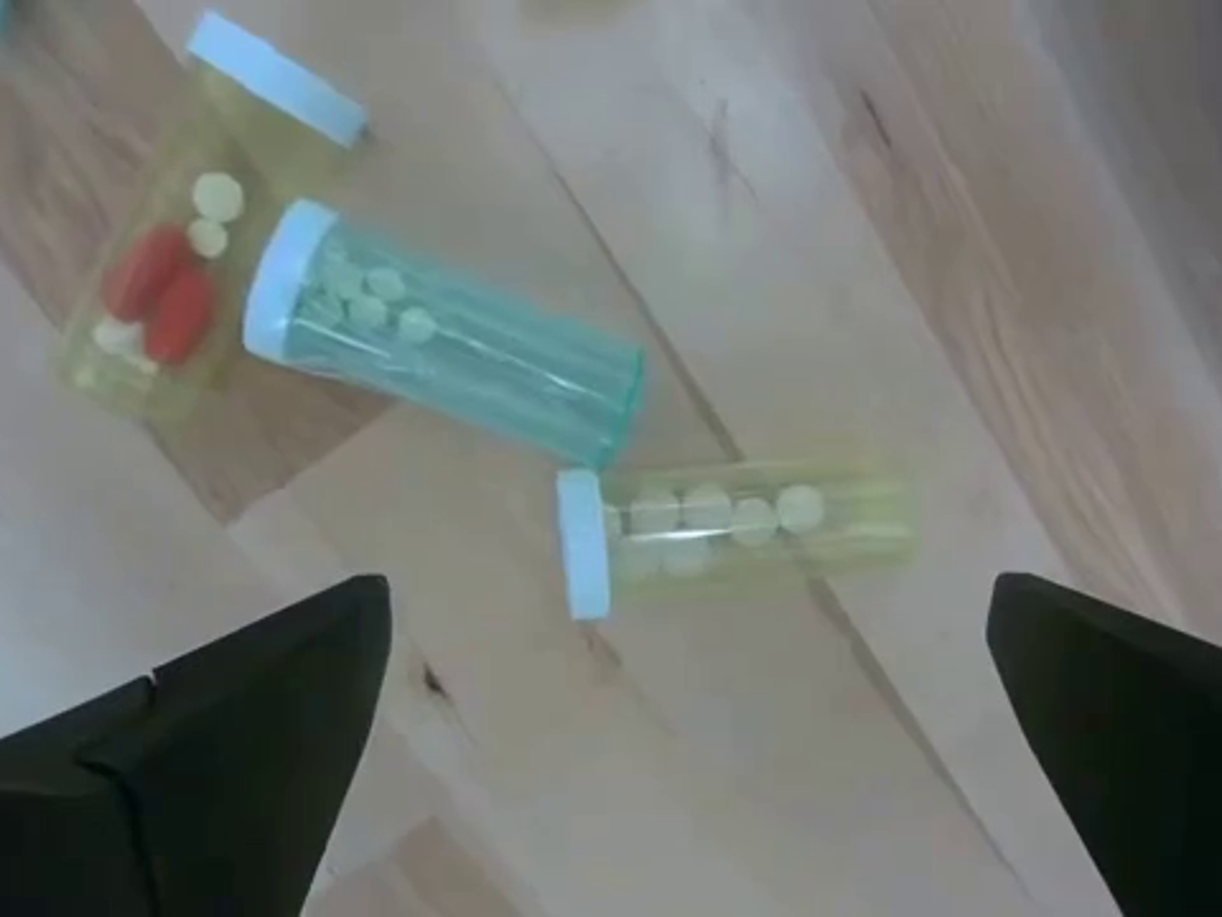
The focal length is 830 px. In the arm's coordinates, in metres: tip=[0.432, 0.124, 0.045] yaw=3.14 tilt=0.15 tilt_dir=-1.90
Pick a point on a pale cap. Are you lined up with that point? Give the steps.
Pale cap: at (586, 546)
Spot straight below the gripper: (654, 497)
Offset right in the picture ≈ -0.013 m
Offset up in the picture ≈ -0.002 m
Picture right, in the arm's axes = (cos(yaw), sin(yaw)) = (cos(3.14), sin(3.14)) = (-1.000, 0.002)
Picture up, in the arm's axes = (-sin(yaw), cos(yaw)) = (-0.002, -1.000)
Move = offset right × picture right + offset up × picture up = -0.013 × (-1.000, 0.002) + (-0.002) × (-0.002, -1.000) = (0.013, 0.002) m
Target = tip + move = (0.432, 0.124) + (0.013, 0.002) = (0.445, 0.126) m
Length of the move = √(0.013² + 0.002²) = 0.013 m
Lined up (within 0.02 m)? 0.013 < 0.02, so yes
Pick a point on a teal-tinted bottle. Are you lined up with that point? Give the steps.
Teal-tinted bottle: at (439, 334)
Spot straight below the gripper: (654, 497)
Offset right in the picture ≈ -0.038 m
Offset up in the picture ≈ 0.032 m
Picture right, in the arm's axes = (cos(yaw), sin(yaw)) = (cos(3.14), sin(3.14)) = (-1.000, 0.002)
Picture up, in the arm's axes = (-sin(yaw), cos(yaw)) = (-0.002, -1.000)
Move = offset right × picture right + offset up × picture up = -0.038 × (-1.000, 0.002) + 0.032 × (-0.002, -1.000) = (0.038, -0.032) m
Target = tip + move = (0.432, 0.124) + (0.038, -0.032) = (0.470, 0.092) m
Length of the move = √(0.038² + (-0.032)²) = 0.050 m
Lined up (within 0.02 m)? 0.050 ≥ 0.02, so no
